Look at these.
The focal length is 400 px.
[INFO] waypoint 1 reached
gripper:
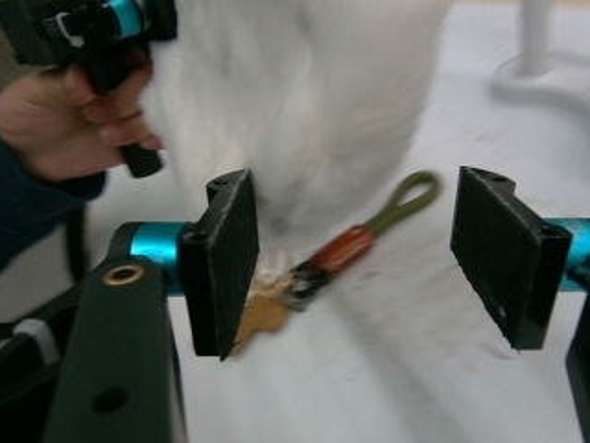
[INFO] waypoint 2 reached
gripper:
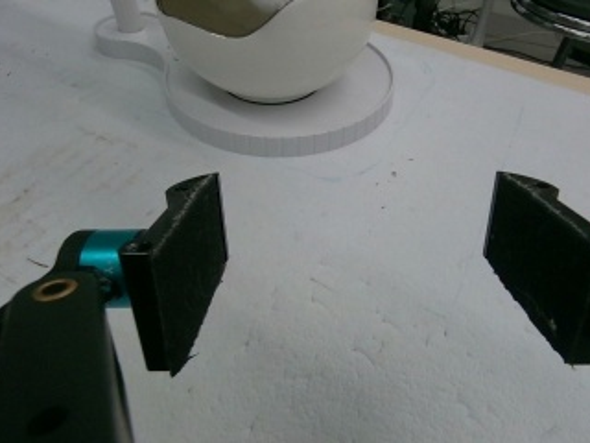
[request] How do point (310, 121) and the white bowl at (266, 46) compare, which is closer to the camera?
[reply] white bowl at (266, 46)
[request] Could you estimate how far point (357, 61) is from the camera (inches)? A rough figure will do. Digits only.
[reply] 12
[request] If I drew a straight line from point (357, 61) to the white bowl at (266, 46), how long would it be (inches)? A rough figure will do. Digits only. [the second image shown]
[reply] 5
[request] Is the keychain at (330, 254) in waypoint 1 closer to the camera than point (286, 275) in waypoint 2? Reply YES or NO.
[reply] NO
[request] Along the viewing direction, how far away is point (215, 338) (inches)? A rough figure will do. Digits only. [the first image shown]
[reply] 3
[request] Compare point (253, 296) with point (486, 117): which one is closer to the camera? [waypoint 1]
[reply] point (253, 296)
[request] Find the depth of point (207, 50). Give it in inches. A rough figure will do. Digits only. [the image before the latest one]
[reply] 6
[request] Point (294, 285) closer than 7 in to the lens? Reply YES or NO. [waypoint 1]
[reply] NO
